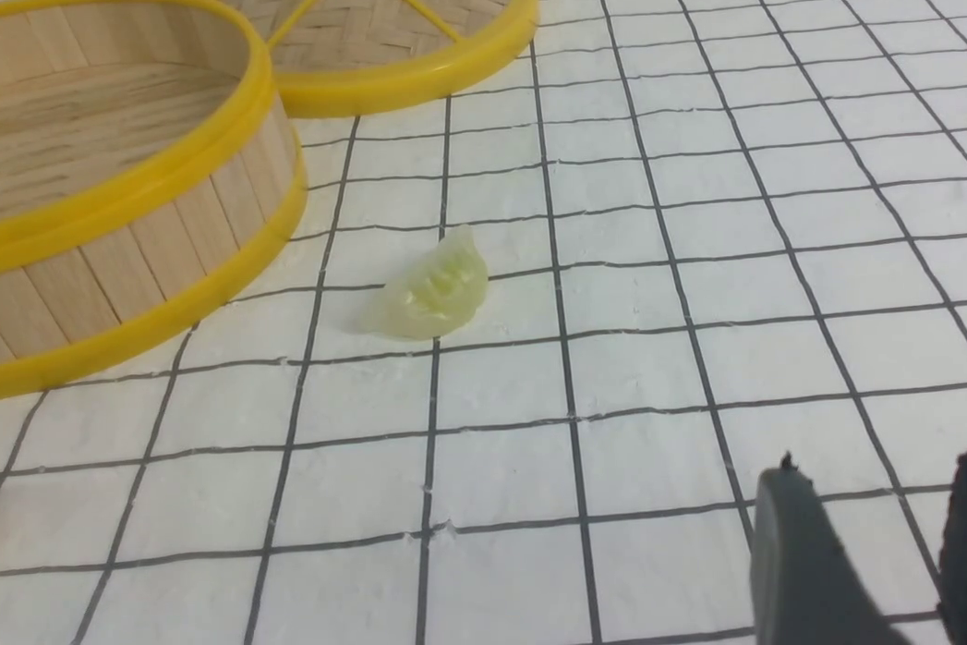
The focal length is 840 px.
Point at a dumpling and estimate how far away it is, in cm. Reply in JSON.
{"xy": [429, 289], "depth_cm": 31.8}
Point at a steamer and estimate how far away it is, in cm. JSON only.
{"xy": [111, 211], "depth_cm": 29.2}
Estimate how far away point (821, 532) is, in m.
0.09
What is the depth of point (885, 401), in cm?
28.2
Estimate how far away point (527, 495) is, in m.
0.26
